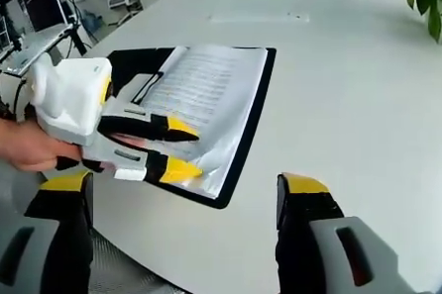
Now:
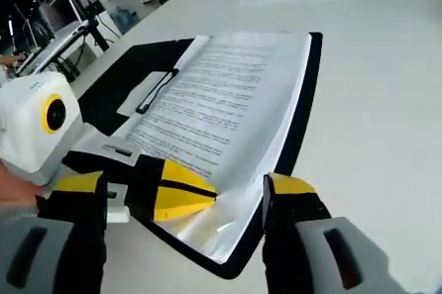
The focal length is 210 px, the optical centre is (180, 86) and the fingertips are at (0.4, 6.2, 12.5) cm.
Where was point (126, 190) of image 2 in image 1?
[147, 155]
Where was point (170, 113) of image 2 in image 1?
[162, 102]
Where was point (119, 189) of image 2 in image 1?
[142, 154]
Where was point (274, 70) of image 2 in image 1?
[238, 76]
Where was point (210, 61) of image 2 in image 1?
[190, 66]
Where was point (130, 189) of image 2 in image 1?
[149, 154]
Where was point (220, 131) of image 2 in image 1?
[201, 114]
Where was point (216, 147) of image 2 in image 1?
[199, 125]
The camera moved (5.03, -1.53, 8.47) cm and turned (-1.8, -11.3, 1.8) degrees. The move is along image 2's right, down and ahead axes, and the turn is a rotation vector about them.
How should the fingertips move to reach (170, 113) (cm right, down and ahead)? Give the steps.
Same point in image 1: (162, 102)
Lens distortion: small
With the camera's turn undone = (162, 102) rotated by (1.8, 11.3, -1.8) degrees = (204, 95)
Disparity in x = 204 − 170 = 34 px
Pixels from centre = 204 − 180 = 24 px
Depth = (focal length × move right − pixels from centre × move ahead) / disparity = (210 × 5.03 − 24 × 8.47) / 34 = (1056.3 − 203.28) / 34 = 853.02 / 34 = 25.1 cm
Right of the camera = (x − centre x) × depth / focal length = (170 − 180) × 25.1 / 210 = -1.2 cm
Down from the camera = (y − centre y) × depth / focal length = (113 − 86) × 25.1 / 210 = 3.2 cm
From the fingertips = (right, down, depth) − fingertips = (-1.2, 3.2, 25.1) − (0.4, 6.2, 12.5) = (-1.6, -3.0, 12.6) cm
Would the fingertips close on that exact spot? no
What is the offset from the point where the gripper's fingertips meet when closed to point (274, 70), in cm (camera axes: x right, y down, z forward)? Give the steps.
Same point in image 1: (238, 76)
Lens distortion: too large to triangulate
Estimated depth ≈ 23.5 cm
Right of the camera ≈ 11.3 cm
Down from the camera ≈ -1.9 cm
From the fingertips = (right, down, depth) − fingertips = (11.3, -1.9, 23.5) − (0.4, 6.2, 12.5) = (10.9, -8.1, 11.0) cm
Would the fingertips close on that exact spot? no
